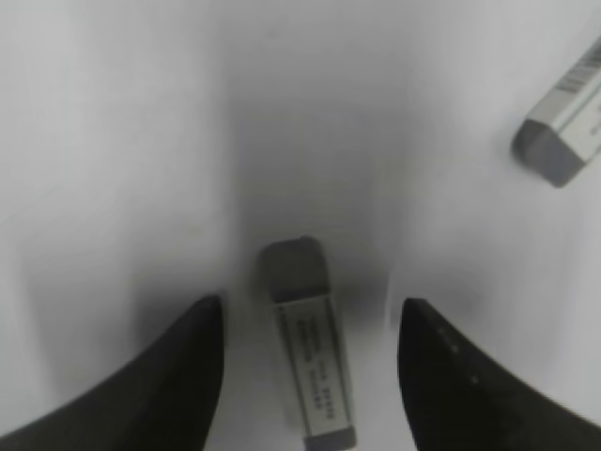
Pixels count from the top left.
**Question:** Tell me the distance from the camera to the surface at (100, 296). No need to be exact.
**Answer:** 12 cm

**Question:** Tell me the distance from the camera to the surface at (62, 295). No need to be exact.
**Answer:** 12 cm

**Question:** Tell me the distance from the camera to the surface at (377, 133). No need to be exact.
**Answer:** 11 cm

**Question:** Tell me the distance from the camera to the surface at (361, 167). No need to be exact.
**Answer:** 11 cm

